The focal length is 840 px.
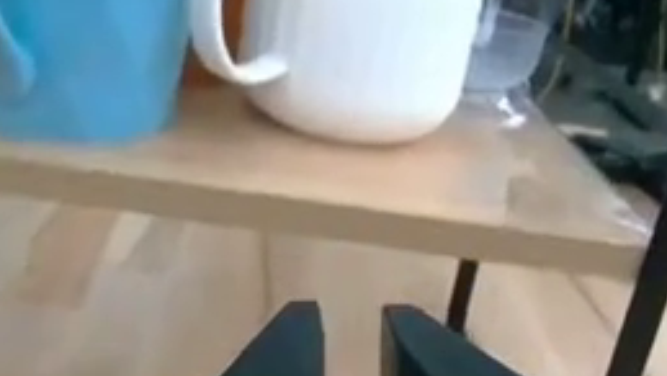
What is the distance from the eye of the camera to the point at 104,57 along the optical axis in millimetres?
243

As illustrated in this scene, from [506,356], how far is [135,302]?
0.20 metres

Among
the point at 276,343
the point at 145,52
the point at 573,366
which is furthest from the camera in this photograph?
the point at 573,366

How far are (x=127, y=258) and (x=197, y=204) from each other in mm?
266

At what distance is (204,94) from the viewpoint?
0.32 metres

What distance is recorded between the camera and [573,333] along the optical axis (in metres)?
0.50

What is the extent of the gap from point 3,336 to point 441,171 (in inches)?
9.51

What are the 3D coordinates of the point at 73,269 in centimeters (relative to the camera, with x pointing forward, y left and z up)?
(47.2, 14.8, -4.6)

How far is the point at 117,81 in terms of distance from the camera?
0.814 feet

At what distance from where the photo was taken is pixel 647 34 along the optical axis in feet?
16.02

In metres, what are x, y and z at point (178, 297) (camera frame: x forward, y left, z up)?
(0.465, 0.086, -0.061)

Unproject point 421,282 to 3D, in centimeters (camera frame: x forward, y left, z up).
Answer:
(53.3, -5.4, -5.9)

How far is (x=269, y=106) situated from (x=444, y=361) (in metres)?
0.21

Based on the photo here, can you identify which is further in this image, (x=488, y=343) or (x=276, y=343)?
(x=488, y=343)

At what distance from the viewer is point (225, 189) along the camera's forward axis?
9.51 inches

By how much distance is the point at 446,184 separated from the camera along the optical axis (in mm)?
273

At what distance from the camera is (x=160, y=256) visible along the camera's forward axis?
503 millimetres

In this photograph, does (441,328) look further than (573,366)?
No

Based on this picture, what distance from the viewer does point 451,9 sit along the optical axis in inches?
11.08

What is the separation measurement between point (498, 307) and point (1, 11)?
367mm

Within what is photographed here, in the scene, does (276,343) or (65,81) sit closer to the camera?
(276,343)

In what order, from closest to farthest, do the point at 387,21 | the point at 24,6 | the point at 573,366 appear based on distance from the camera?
the point at 24,6
the point at 387,21
the point at 573,366

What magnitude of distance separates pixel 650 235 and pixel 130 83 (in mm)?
164
